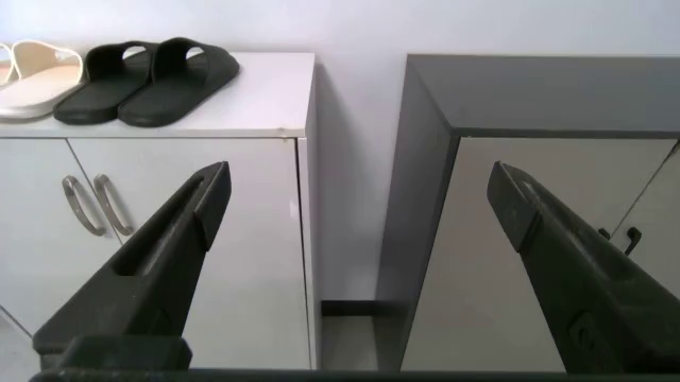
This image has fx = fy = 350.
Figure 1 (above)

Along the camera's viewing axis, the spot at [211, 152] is 17.5 inches out.
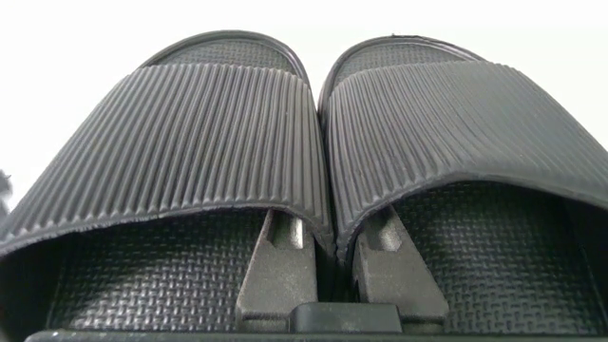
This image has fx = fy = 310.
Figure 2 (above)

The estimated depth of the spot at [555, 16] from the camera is 13.1 inches.
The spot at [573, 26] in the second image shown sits 12.7 inches from the camera.
